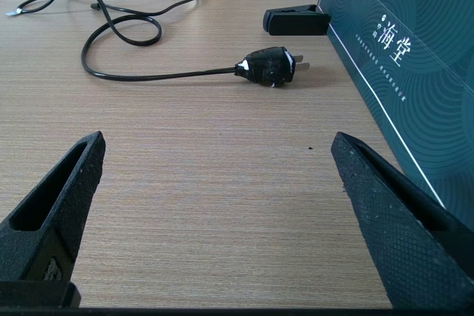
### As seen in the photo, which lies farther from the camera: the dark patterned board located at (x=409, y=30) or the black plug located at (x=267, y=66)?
The black plug is the farther one.

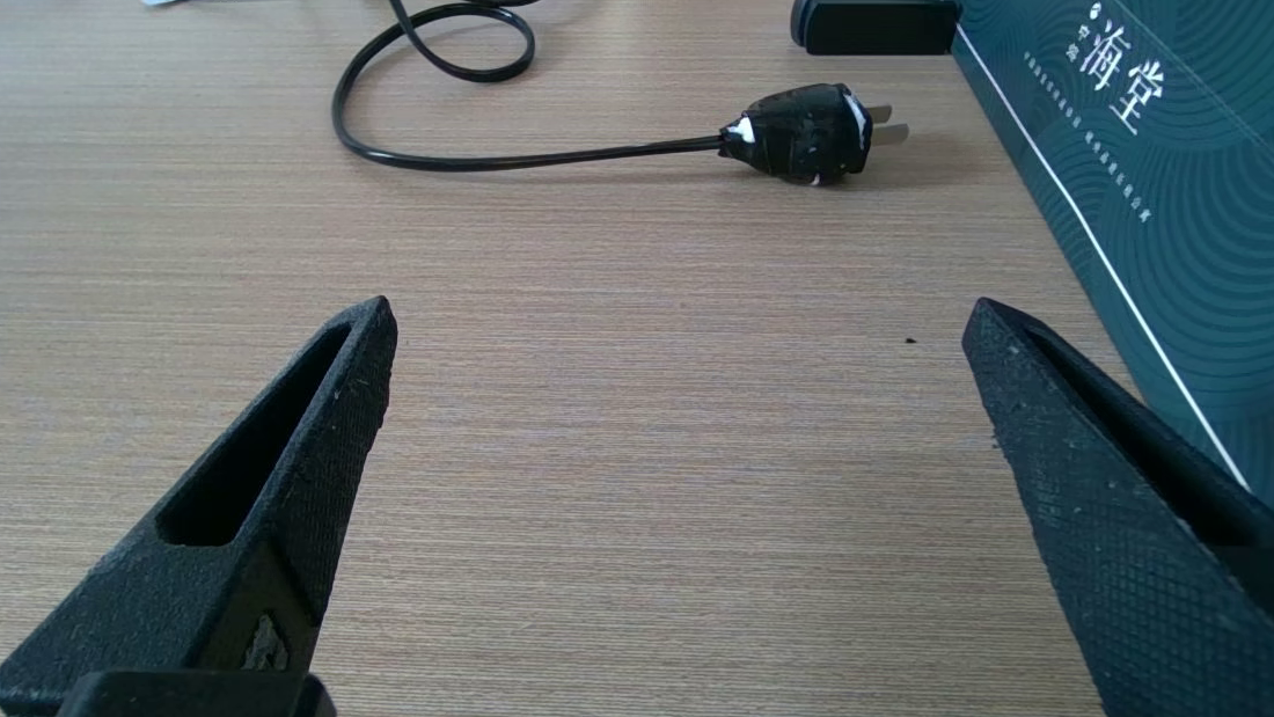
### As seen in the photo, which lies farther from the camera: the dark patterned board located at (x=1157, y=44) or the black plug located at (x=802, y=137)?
The black plug is the farther one.

